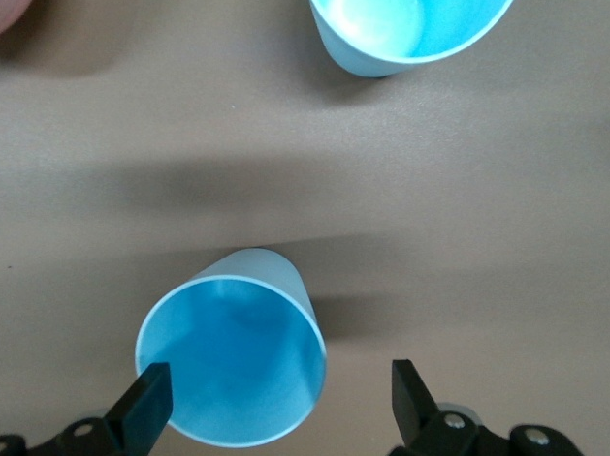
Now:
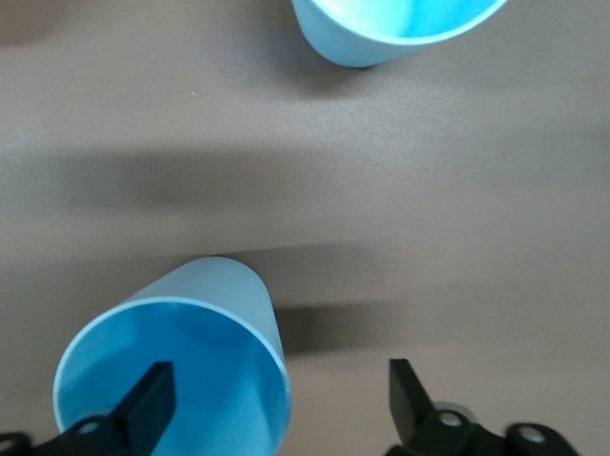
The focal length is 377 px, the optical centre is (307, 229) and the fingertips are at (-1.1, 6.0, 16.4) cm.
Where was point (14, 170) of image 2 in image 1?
[85, 179]
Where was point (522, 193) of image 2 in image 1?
[531, 183]
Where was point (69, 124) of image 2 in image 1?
[129, 137]
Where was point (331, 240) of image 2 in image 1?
[356, 231]
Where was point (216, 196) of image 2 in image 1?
[254, 195]
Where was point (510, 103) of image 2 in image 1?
[517, 102]
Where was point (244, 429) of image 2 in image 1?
[286, 391]
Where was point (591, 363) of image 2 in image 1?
[603, 342]
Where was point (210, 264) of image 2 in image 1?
[251, 255]
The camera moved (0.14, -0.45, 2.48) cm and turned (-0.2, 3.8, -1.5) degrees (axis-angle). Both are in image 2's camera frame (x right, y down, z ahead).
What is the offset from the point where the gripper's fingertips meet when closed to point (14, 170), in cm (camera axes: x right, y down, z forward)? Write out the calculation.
Match in image 1: (85, 179)
Lens distortion: small
Corrected for the turn = (85, 179) rotated by (0.2, -3.8, 1.5) degrees = (51, 169)
Shift in x = 51 − 14 = 37 px
Pixels from centre = 51 − 307 = -256 px
Depth = (focal length × move right − pixels from centre × move ahead) ÷ shift = (377 × 0.14 − (-256) × 2.48) ÷ 37 = (52.78 − (-634.88)) ÷ 37 = 687.66 ÷ 37 = 18.6 cm
Right of the camera ≈ -14.7 cm
Down from the camera ≈ -2.9 cm
From the fingertips = (right, down, depth) − fingertips = (-14.7, -2.9, 18.6) − (-1.1, 6.0, 16.4) = (-13.6, -8.9, 2.2) cm
Between the fingers? no
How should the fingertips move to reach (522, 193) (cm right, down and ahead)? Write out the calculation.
Match in image 1: (531, 183)
Lens distortion: small
Corrected for the turn = (531, 183) rotated by (0.2, -3.8, 1.5) degrees = (500, 189)
Shift in x = 500 − 522 = -22 px
Pixels from centre = 500 − 307 = 193 px
Depth = (focal length × move right − pixels from centre × move ahead) ÷ shift = (377 × 0.14 − 193 × 2.48) ÷ (-22) = (52.78 − 478.64) ÷ (-22) = -425.86 ÷ (-22) = 19.4 cm
Right of the camera = (x − centre x) × depth ÷ focal length = (522 − 307) × 19.4 ÷ 377 = 11.1 cm
Down from the camera = (y − centre y) × depth ÷ focal length = (193 − 229) × 19.4 ÷ 377 = -1.9 cm
From the fingertips = (right, down, depth) − fingertips = (11.1, -1.9, 19.4) − (-1.1, 6.0, 16.4) = (12.2, -7.9, 3.0) cm
Between the fingers? no
